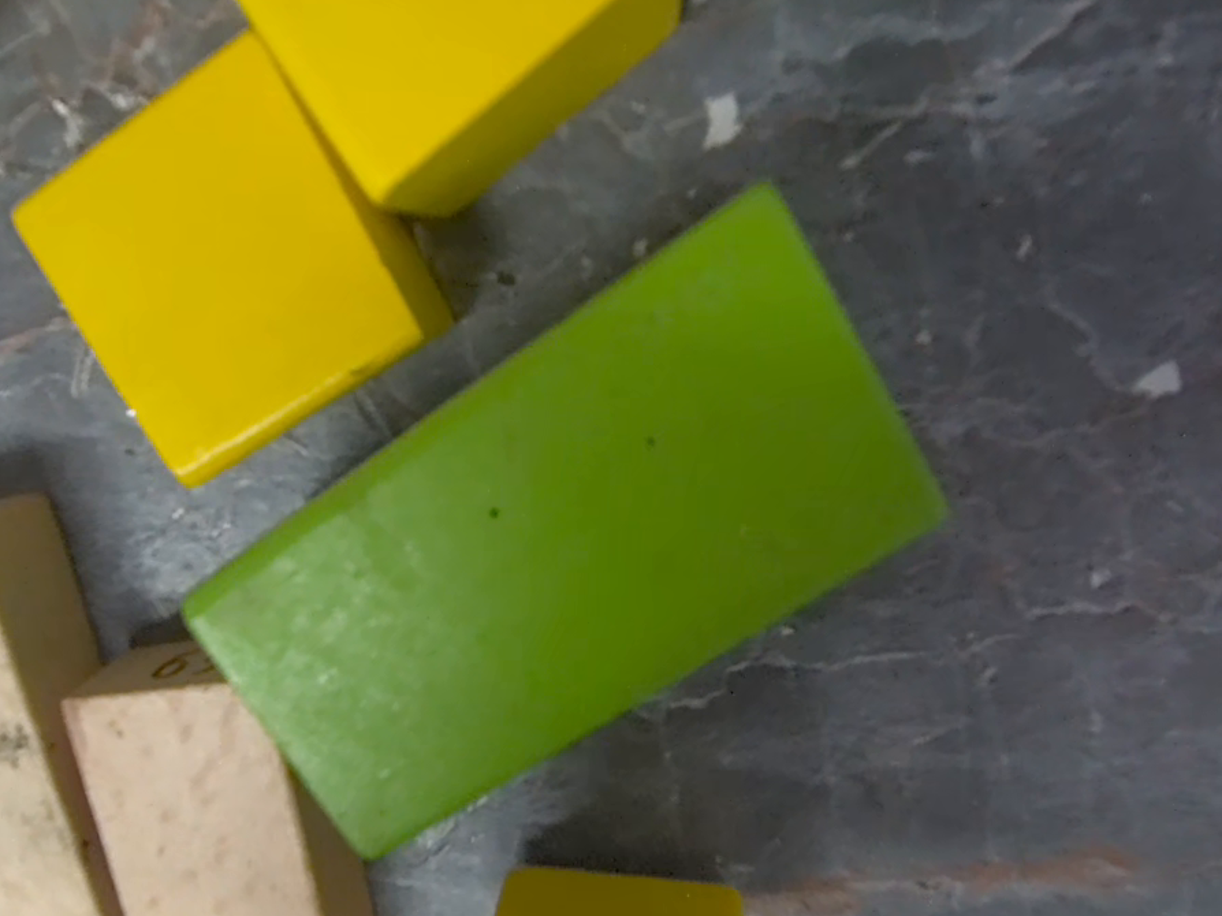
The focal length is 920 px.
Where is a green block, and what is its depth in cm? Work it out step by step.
Pixel: (677, 468)
Opposite edges: (274, 736), (860, 346)
Size in the image = √((860 - 274)² + (736 - 346)²) = 704 px
True size ≈ 6.1 cm
Distance from the camera = focal length × true size / size in the image = 920 × 6.1 / 704 = 8.0 cm
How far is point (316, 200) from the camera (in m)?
0.09
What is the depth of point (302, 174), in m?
0.09
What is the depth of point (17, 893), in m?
0.11
